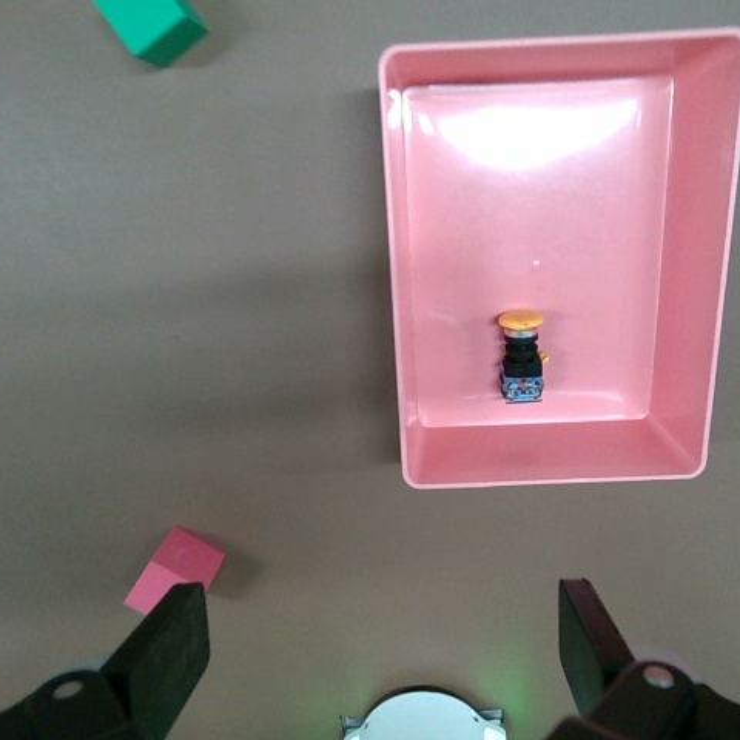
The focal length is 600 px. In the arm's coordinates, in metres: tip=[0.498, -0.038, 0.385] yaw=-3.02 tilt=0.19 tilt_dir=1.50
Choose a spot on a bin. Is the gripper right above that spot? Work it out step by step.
Bin: at (396, 309)
Spot straight below the gripper: (421, 308)
Offset right in the image ≈ -0.016 m
Offset up in the image ≈ 0.020 m
Image right, in the arm's axes = (cos(yaw), sin(yaw)) = (cos(-3.02), sin(-3.02)) = (-0.993, -0.121)
Image up, in the arm's axes = (-sin(yaw), cos(yaw)) = (0.121, -0.993)
Move = offset right × image right + offset up × image up = -0.016 × (-0.993, -0.121) + 0.020 × (0.121, -0.993) = (0.018, -0.018) m
Goal = tip + move = (0.498, -0.038) + (0.018, -0.018) = (0.516, -0.056) m
Length of the move = √(0.018² + (-0.018)²) = 0.025 m
Lined up (within 0.02 m)? 0.025 ≥ 0.02, so no
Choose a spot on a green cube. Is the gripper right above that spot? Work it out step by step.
Green cube: at (153, 26)
Spot straight below the gripper: (421, 308)
Offset right in the image ≈ -0.189 m
Offset up in the image ≈ 0.218 m
Image right, in the arm's axes = (cos(yaw), sin(yaw)) = (cos(-3.02), sin(-3.02)) = (-0.993, -0.121)
Image up, in the arm's axes = (-sin(yaw), cos(yaw)) = (0.121, -0.993)
Move = offset right × image right + offset up × image up = -0.189 × (-0.993, -0.121) + 0.218 × (0.121, -0.993) = (0.214, -0.194) m
Goal = tip + move = (0.498, -0.038) + (0.214, -0.194) = (0.712, -0.232) m
Length of the move = √(0.214² + (-0.194)²) = 0.289 m
Lined up (within 0.02 m)? 0.289 ≥ 0.02, so no
